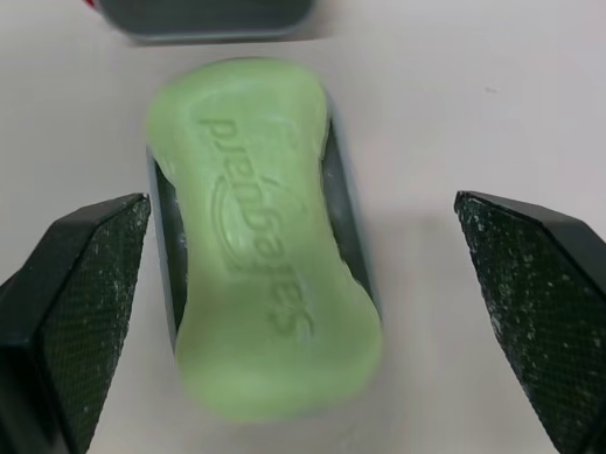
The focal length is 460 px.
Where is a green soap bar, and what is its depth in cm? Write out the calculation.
Location: (265, 244)
Opposite edges: (238, 60), (289, 416)
Apparent span = √((289 - 238)² + (416 - 60)²) = 360 px
Actual span ≈ 8.0 cm
Depth = focal length × actual span / apparent span = 460 × 8.0 / 360 = 10.2 cm
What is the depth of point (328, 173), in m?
0.125
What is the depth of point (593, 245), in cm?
6.8
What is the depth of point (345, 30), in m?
0.138
